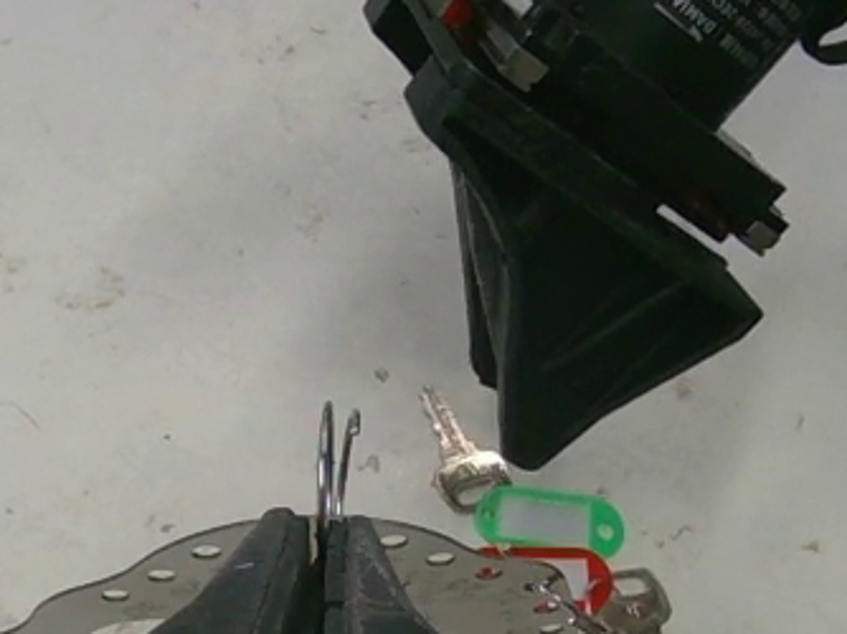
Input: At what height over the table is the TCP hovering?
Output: 18.6 cm
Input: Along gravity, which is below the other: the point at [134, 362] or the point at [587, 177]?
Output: The point at [134, 362]
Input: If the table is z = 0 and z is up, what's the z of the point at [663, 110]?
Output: 16.1 cm
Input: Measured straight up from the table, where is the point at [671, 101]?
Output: 16.1 cm
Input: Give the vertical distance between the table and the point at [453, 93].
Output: 16.9 cm
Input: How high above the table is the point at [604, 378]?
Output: 8.7 cm
